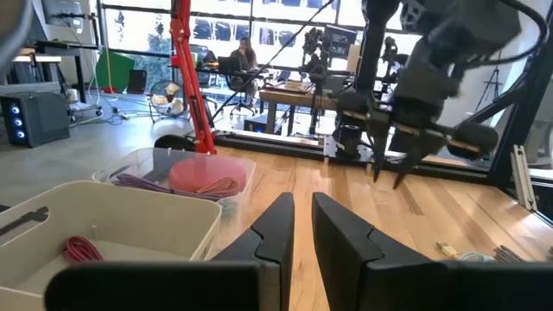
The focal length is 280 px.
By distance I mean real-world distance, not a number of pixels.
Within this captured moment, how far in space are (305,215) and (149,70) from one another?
4.83 meters

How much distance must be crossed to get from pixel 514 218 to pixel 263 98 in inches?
65.00

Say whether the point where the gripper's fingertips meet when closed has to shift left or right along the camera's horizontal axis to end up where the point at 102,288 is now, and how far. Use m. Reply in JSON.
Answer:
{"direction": "left", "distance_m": 0.033}

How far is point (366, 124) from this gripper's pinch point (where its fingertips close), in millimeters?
287

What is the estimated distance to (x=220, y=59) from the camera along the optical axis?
370.1cm

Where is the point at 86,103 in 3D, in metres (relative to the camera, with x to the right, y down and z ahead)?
(-2.609, -0.749, 3.778)

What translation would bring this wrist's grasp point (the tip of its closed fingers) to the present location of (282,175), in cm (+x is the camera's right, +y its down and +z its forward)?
(0.0, 2.0, 50.6)

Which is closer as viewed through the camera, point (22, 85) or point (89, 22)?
point (22, 85)

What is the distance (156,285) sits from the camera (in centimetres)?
3.6

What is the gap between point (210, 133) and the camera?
0.52 metres

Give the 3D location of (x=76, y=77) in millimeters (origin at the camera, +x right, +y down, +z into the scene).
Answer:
(-2656, -1065, 3644)

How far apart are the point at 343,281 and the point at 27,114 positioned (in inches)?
138.01

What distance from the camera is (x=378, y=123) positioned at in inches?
14.19

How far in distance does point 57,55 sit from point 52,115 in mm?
916

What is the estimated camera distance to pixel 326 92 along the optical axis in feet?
6.72

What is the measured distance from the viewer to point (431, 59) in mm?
319

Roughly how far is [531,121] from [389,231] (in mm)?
460

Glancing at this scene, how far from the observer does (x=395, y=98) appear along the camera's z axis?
0.32 m

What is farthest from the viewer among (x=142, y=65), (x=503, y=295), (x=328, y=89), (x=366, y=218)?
(x=142, y=65)

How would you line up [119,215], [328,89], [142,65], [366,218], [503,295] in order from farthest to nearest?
1. [142,65]
2. [328,89]
3. [366,218]
4. [119,215]
5. [503,295]

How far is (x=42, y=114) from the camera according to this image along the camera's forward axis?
8.995ft

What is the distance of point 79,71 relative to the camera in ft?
11.83

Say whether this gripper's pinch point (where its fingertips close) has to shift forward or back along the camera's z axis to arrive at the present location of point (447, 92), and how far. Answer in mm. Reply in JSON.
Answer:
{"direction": "forward", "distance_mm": 196}

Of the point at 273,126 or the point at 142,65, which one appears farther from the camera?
the point at 142,65

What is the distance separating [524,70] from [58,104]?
365.7cm

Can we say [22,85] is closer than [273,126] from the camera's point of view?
No

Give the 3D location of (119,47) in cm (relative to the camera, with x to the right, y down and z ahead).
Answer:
(-254.5, -178.3, 445.1)
